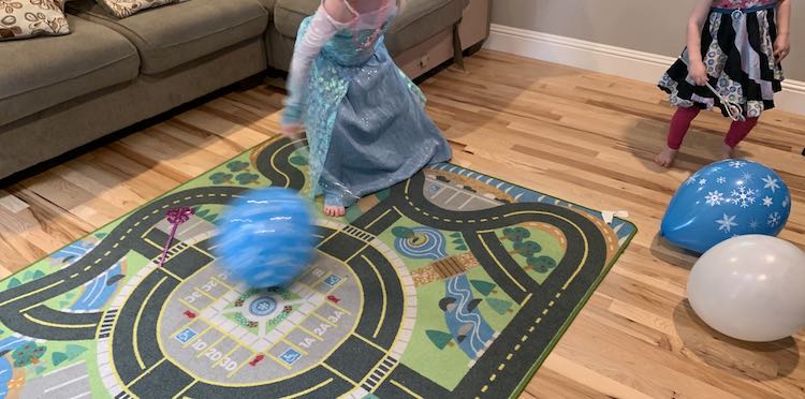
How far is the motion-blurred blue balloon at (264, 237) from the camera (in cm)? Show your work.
Endpoints: (214, 237), (316, 237)
Physical span: about 28.8 cm
Span in pixels = 316 - 214 = 102 px
Focal length: about 570 px
Depth = focal length * physical span / span in pixels = 570 * 28.8 / 102 = 160.9 cm
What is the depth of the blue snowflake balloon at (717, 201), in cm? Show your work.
Endpoints: (659, 227), (790, 194)
Physical span: about 40.7 cm
Span in pixels = sqrt((790 - 659)^2 + (227 - 194)^2) = 135 px
Depth = focal length * physical span / span in pixels = 570 * 40.7 / 135 = 171.8 cm
